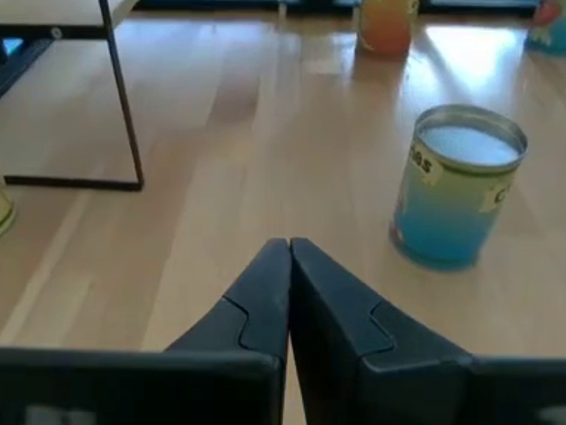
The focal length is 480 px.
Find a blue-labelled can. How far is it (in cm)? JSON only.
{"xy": [469, 142], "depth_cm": 29.9}
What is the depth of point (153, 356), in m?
0.036
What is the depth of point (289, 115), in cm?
49.4
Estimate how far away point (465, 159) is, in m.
0.286
